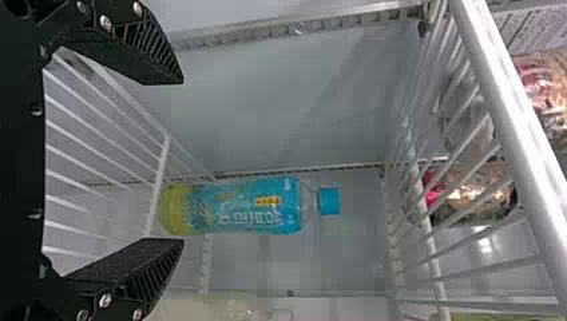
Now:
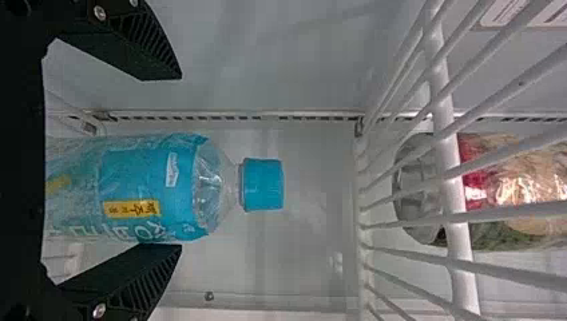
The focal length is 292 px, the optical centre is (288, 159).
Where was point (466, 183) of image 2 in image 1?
[430, 189]
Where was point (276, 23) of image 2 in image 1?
[330, 120]
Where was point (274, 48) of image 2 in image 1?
[328, 131]
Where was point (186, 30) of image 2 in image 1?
[285, 127]
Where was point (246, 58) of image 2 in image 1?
[313, 137]
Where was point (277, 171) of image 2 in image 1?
[337, 195]
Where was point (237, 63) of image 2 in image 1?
[307, 139]
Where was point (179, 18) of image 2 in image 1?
[284, 122]
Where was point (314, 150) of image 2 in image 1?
[354, 189]
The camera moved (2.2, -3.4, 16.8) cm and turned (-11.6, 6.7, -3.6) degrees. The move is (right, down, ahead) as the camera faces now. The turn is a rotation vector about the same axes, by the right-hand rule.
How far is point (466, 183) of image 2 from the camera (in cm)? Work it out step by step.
In image 1: (430, 189)
Lens distortion: small
With the camera's turn undone = (430, 189) rotated by (11.6, -6.7, 3.6) degrees = (389, 137)
Shift in x = 389 - 466 = -77 px
Pixels from centre = 389 - 288 = 101 px
Depth = (focal length * move right - pixels from centre * move ahead) / shift = (292 * 2.2 - 101 * 16.8) / (-77) = (642.4 - 1696.8) / (-77) = -1054.4 / (-77) = 13.7 cm
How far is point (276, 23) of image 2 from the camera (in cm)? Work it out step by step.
In image 1: (330, 120)
Lens distortion: small
With the camera's turn undone = (330, 120) rotated by (11.6, -6.7, 3.6) degrees = (301, 60)
Shift in y = 60 - 23 = 37 px
Pixels from centre = 60 - 159 = -99 px
Depth = (focal length * move down - pixels from centre * move ahead) / shift = (292 * (-3.4) - (-99) * 16.8) / 37 = (-992.8 - (-1663.2)) / 37 = 670.4 / 37 = 18.1 cm
